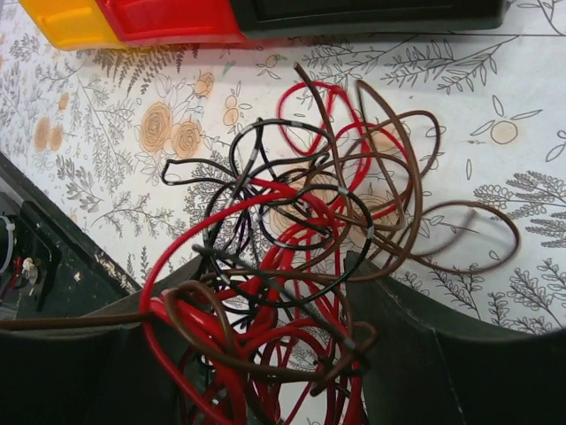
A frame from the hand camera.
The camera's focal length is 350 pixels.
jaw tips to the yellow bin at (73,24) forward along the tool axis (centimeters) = 21
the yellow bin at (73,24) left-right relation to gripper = left
